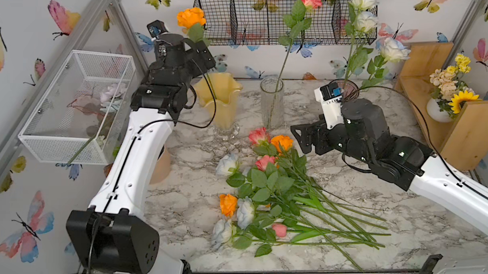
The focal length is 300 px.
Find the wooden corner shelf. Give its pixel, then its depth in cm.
(450, 141), 85.9 cm
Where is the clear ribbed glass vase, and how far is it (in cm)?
(271, 88), 98.2 cm
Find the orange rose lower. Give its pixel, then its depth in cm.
(228, 203), 86.0 cm
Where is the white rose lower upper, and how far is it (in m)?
(245, 211), 0.835 m
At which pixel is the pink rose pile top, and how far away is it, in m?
(258, 134), 0.983 m
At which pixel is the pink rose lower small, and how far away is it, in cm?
(281, 230), 83.3 cm
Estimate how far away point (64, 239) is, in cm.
40.2
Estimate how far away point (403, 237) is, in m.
0.85
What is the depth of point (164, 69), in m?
0.57
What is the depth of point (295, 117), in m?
1.11
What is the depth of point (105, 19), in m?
0.98
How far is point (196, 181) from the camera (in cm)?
95.7
